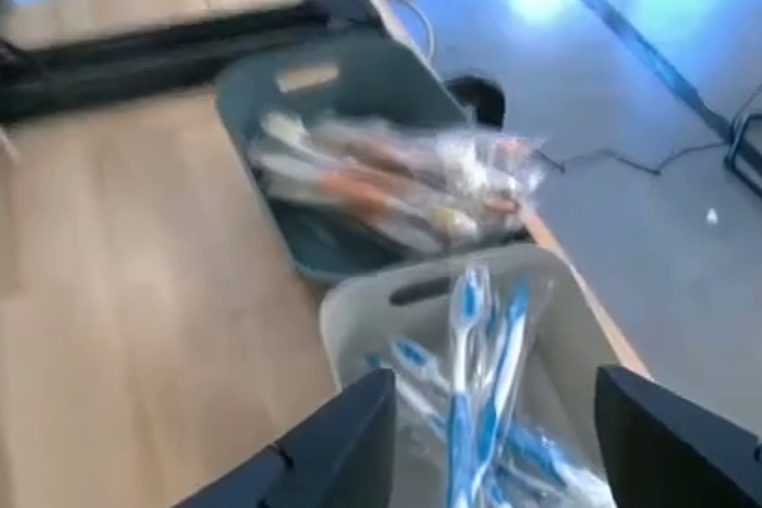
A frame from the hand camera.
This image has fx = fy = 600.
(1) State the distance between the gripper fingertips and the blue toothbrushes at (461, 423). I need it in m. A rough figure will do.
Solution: ~0.18 m
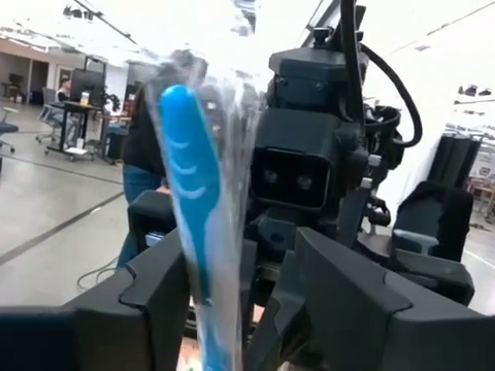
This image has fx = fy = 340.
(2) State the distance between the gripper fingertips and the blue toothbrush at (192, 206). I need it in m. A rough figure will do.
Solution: ~0.04 m
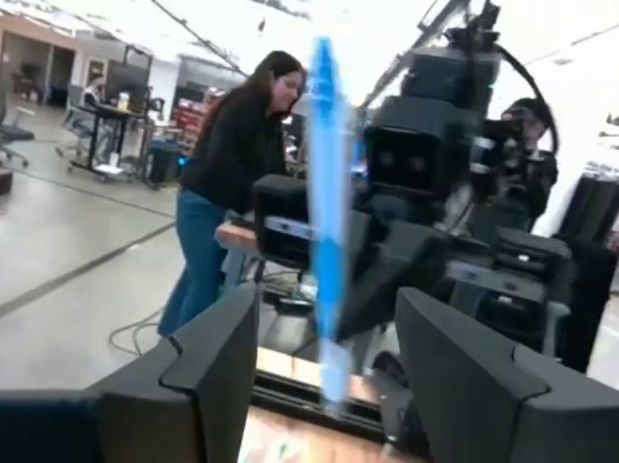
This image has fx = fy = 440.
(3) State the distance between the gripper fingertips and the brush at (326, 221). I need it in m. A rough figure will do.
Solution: ~0.06 m
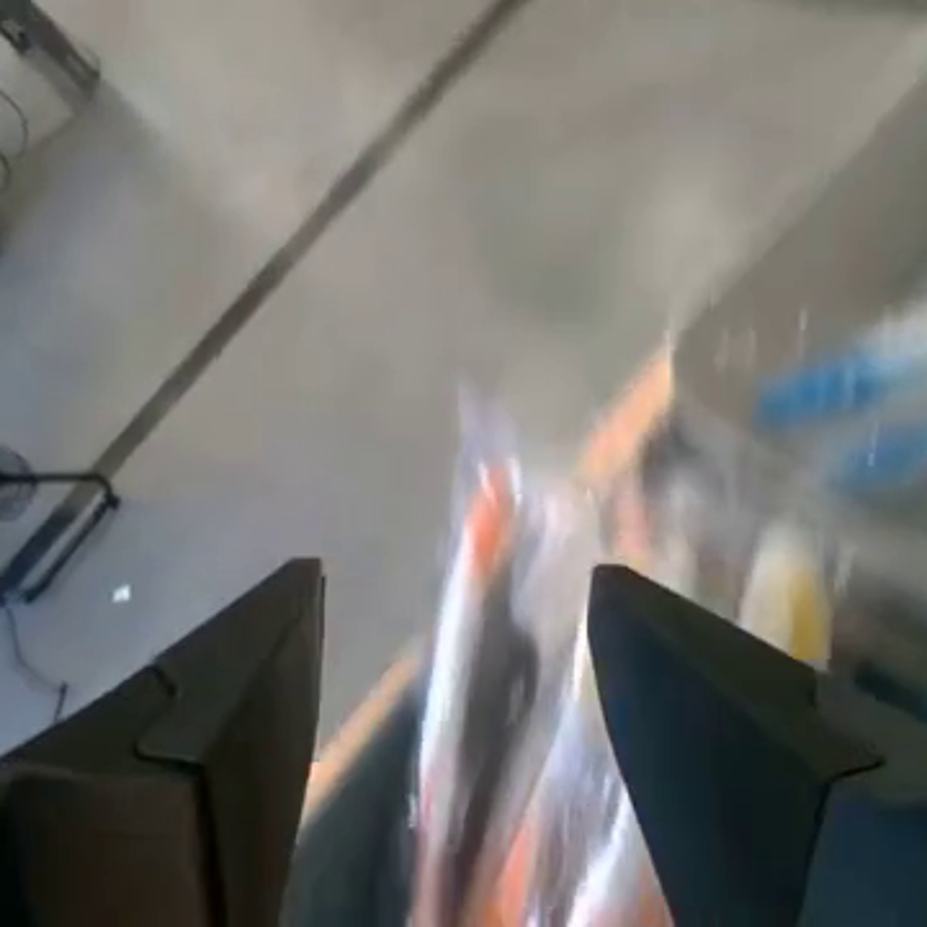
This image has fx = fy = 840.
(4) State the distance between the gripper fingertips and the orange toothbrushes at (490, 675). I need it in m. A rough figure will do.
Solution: ~0.07 m
